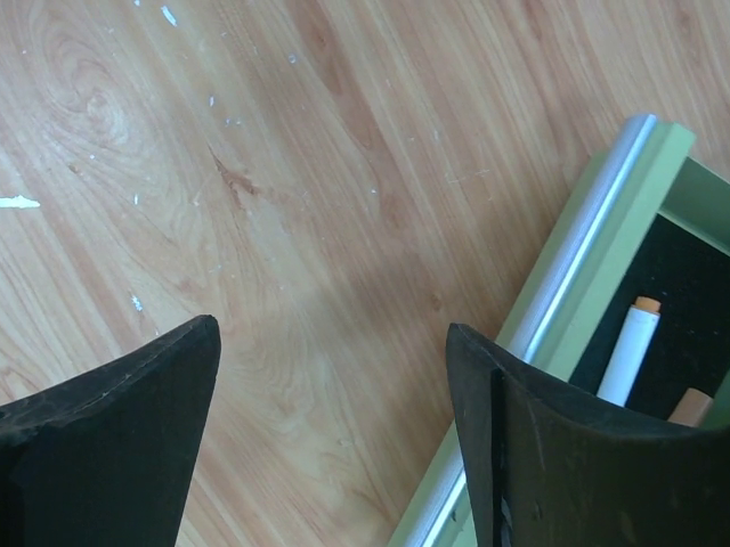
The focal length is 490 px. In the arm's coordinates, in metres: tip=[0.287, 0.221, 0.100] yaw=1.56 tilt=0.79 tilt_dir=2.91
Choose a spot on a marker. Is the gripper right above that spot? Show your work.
Marker: at (630, 348)
Going straight down, the gripper lands at: (300, 288)
Gap right in the picture ≈ 0.155 m
Gap up in the picture ≈ -0.031 m
Picture right, in the arm's axes = (cos(yaw), sin(yaw)) = (cos(1.56), sin(1.56)) = (0.011, 1.000)
Picture up, in the arm's axes = (-sin(yaw), cos(yaw)) = (-1.000, 0.011)
Move = gap right * picture right + gap up * picture up = 0.155 * (0.011, 1.000) + (-0.031) * (-1.000, 0.011) = (0.033, 0.155) m
Goal = tip + move = (0.287, 0.221) + (0.033, 0.155) = (0.320, 0.376) m
Distance to move = sqrt(0.033^2 + 0.155^2) = 0.158 m
Lined up (within 0.02 m)? 0.158 >= 0.02, so no
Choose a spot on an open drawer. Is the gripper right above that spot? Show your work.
Open drawer: at (613, 256)
Going straight down, the gripper lands at: (300, 288)
Gap right in the picture ≈ 0.104 m
Gap up in the picture ≈ 0.018 m
Picture right, in the arm's axes = (cos(yaw), sin(yaw)) = (cos(1.56), sin(1.56)) = (0.011, 1.000)
Picture up, in the arm's axes = (-sin(yaw), cos(yaw)) = (-1.000, 0.011)
Move = gap right * picture right + gap up * picture up = 0.104 * (0.011, 1.000) + 0.018 * (-1.000, 0.011) = (-0.017, 0.104) m
Goal = tip + move = (0.287, 0.221) + (-0.017, 0.104) = (0.270, 0.325) m
Distance to move = sqrt((-0.017)^2 + 0.104^2) = 0.105 m
Lined up (within 0.02 m)? 0.105 >= 0.02, so no
